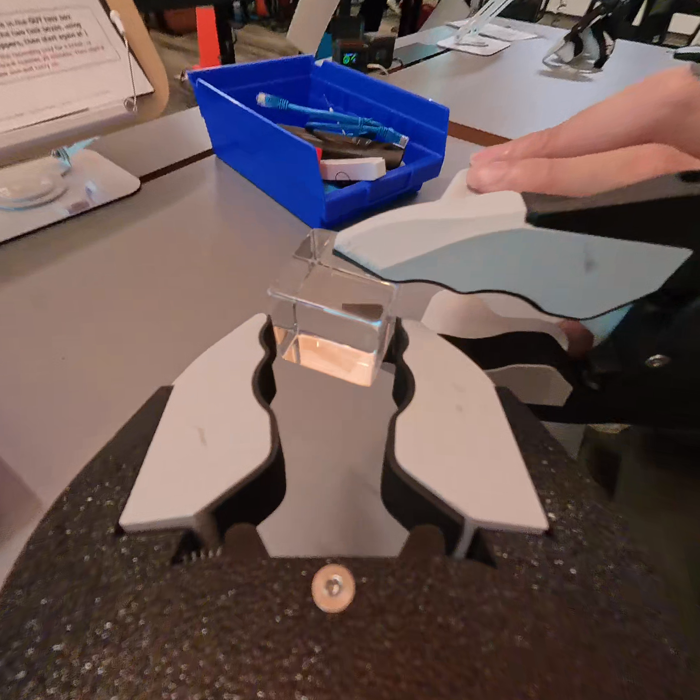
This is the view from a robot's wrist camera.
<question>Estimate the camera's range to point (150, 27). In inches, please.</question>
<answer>151.4 inches.</answer>
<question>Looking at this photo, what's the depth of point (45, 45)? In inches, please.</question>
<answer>12.4 inches.</answer>
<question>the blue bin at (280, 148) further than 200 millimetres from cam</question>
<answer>Yep.</answer>
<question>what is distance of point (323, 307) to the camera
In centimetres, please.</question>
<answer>11.2 centimetres.</answer>
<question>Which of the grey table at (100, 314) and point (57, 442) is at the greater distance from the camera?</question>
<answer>The grey table at (100, 314).</answer>
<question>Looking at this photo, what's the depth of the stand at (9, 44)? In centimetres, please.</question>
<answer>29.7 centimetres.</answer>
